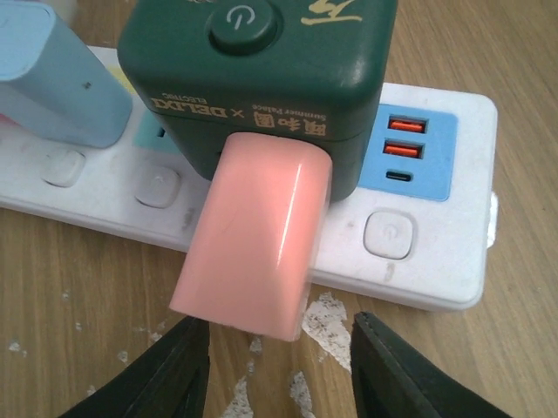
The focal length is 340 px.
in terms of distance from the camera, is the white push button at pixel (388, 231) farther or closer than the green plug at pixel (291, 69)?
farther

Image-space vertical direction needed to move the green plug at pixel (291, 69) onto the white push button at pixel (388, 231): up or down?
down

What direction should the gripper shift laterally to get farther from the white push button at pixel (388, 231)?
left

